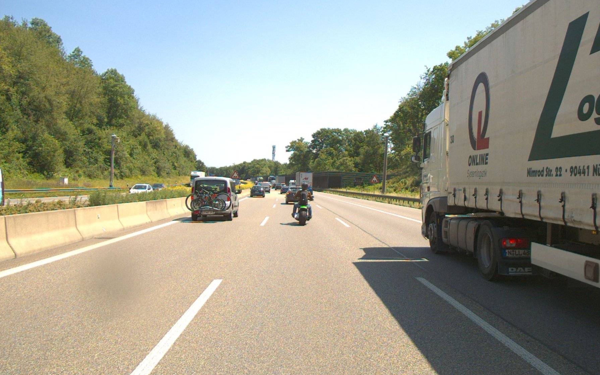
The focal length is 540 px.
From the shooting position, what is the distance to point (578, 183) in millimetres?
6330

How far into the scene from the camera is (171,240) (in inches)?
604

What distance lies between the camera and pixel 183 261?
10.9 meters

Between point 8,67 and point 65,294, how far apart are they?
248 ft

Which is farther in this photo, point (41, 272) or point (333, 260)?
point (333, 260)

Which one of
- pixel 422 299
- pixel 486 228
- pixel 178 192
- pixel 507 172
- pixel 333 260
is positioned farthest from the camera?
pixel 178 192

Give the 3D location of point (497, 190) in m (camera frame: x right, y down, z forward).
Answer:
(3.23, 0.05, 8.78)

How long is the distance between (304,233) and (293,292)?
9900 millimetres

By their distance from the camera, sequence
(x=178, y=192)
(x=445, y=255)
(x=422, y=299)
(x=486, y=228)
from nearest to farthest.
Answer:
(x=422, y=299), (x=486, y=228), (x=445, y=255), (x=178, y=192)

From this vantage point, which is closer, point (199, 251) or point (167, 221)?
point (199, 251)

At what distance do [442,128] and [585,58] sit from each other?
6.30 meters

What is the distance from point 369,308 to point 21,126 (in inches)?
3248

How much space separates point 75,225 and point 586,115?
1258cm

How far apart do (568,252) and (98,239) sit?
12495 millimetres

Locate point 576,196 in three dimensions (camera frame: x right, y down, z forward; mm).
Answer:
(3234, 96, 6277)

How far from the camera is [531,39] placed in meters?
7.57

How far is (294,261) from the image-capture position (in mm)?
11316

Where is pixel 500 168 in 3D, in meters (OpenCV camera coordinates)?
(3.25, -0.29, 8.75)

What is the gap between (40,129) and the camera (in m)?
72.8

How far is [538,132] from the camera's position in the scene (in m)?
7.34

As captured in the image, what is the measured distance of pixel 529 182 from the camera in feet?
25.2

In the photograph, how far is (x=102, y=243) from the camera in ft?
46.7

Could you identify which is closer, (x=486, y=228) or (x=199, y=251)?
(x=486, y=228)
